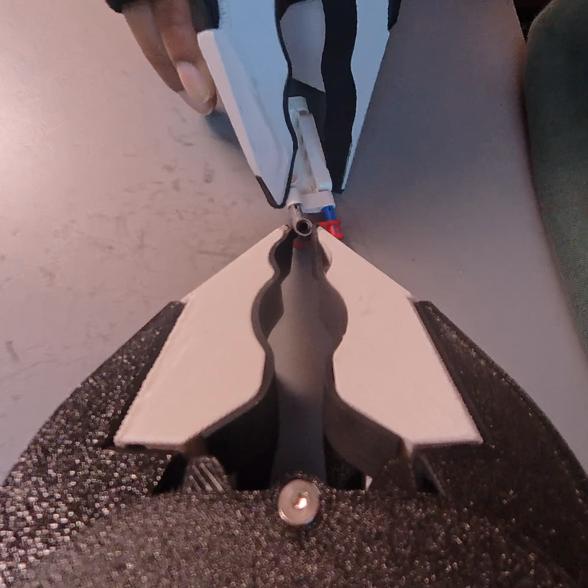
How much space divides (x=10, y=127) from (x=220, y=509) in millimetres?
172

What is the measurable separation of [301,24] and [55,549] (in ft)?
0.59

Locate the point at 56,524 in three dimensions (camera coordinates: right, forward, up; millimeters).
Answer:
(-34, 57, -33)

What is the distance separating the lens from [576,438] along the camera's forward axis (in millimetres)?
161

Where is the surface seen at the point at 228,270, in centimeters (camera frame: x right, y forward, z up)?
(-2.0, 11.1, 0.8)

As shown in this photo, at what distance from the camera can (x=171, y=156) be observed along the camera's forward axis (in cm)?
15.8

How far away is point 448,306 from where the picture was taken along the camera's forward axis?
16.5 cm

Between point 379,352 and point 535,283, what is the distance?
136 millimetres

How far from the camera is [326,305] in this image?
109mm

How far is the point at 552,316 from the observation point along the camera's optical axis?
172 mm

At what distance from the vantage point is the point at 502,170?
0.608 ft

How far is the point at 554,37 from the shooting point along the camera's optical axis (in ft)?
0.57

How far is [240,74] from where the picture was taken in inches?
4.41

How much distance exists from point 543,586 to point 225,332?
0.07 m

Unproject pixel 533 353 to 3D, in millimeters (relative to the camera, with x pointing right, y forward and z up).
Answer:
(111, 166, -27)

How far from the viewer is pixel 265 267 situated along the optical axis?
110mm
